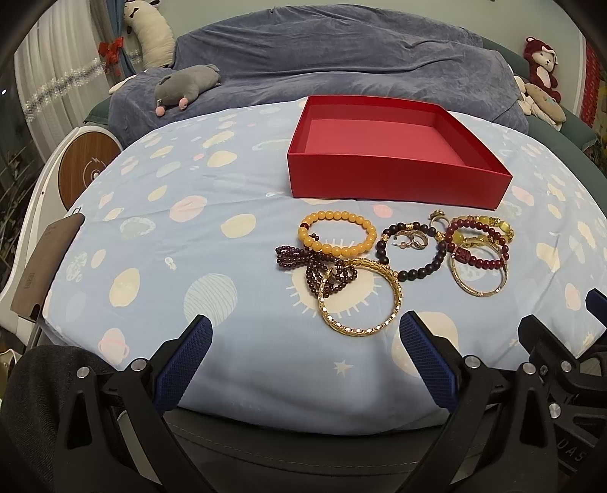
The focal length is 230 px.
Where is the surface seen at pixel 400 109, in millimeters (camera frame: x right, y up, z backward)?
(172, 245, -341)

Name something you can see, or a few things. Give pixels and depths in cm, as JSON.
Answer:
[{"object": "red box", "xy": [395, 182], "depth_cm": 20.4}]

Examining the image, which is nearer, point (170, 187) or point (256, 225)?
point (256, 225)

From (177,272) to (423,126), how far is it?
450 millimetres

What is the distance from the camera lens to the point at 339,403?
113 millimetres

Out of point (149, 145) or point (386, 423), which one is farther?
point (149, 145)

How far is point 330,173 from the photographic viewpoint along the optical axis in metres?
0.21

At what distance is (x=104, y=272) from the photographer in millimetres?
192

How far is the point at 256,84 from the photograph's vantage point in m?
0.94

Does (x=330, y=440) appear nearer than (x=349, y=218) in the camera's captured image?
Yes

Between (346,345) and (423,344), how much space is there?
0.06 metres

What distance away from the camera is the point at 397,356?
128mm

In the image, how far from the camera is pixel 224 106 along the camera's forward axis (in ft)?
2.75

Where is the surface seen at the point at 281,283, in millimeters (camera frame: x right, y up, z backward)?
(-17, -27, -173)

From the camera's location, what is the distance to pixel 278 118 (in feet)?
1.33

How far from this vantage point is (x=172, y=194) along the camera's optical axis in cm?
27.0

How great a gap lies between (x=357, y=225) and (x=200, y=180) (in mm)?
213

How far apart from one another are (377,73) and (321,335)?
1.36 m
